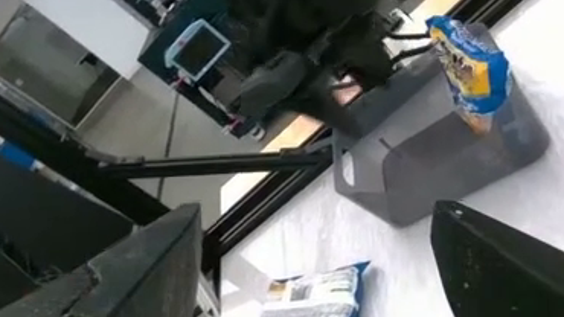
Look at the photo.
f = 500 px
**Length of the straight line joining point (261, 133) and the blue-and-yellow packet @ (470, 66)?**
about 97.9 in

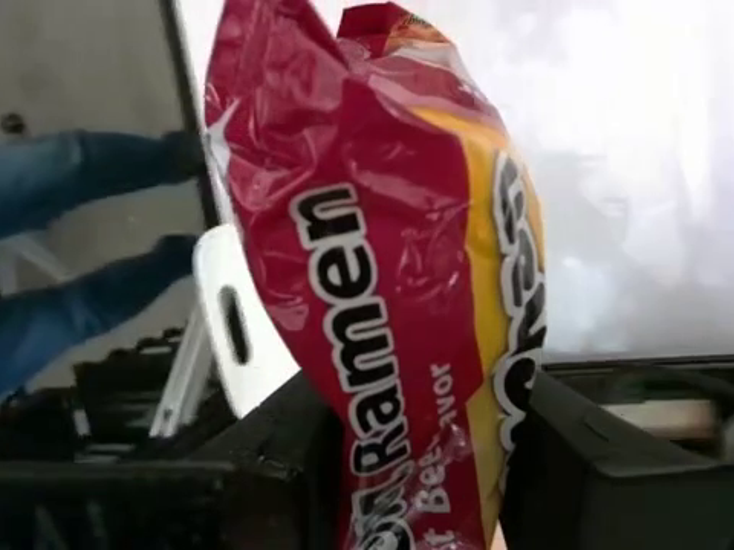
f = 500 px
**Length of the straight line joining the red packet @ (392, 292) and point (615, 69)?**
about 11.7 in

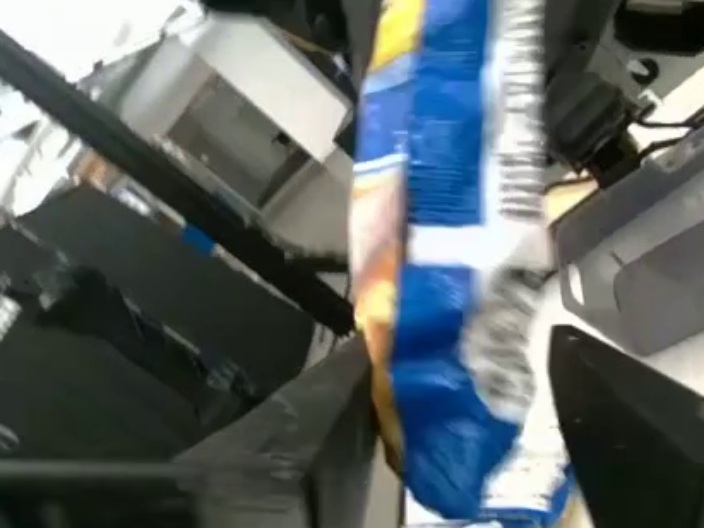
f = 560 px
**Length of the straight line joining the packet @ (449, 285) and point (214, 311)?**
about 124.6 in

